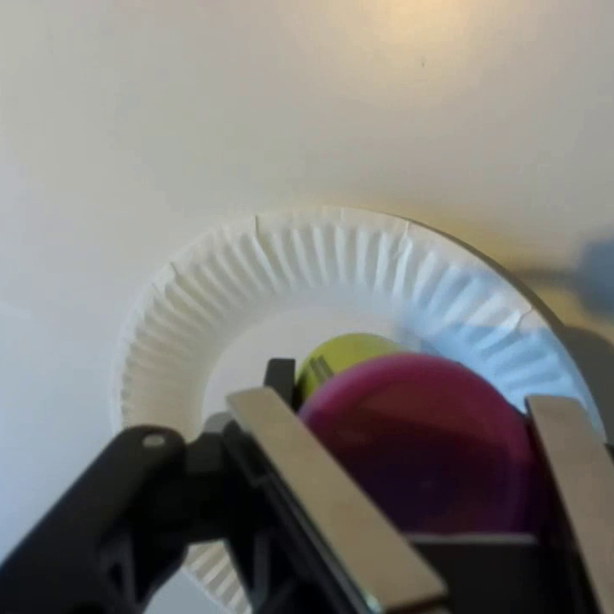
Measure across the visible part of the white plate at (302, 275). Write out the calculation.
Real size ≈ 18.1 cm
Edge pixels: (125, 325), (545, 320)
Apparent size = √((545 - 125)² + (325 - 320)²) = 420 px
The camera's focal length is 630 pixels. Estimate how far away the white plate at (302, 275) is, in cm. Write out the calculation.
Distance = focal length × real size / apparent size = 630 × 18.1 / 420 = 27.1 cm
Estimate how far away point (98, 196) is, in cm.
30.9
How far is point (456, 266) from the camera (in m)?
0.228
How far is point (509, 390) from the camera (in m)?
0.238
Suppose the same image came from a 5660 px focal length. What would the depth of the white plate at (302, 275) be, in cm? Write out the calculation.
Distance = focal length × real size / apparent size = 5660 × 18.1 / 420 = 243.9 cm
